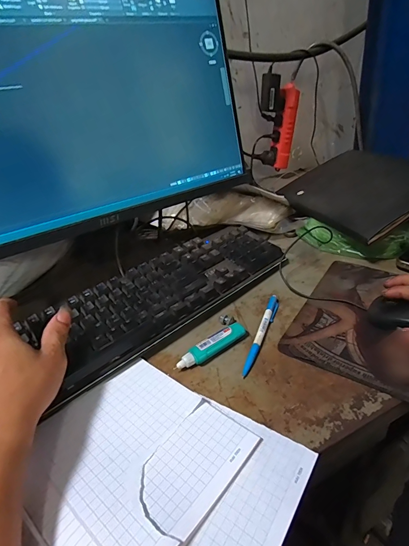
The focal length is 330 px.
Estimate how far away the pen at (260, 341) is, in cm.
41.1
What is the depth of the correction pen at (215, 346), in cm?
38.7
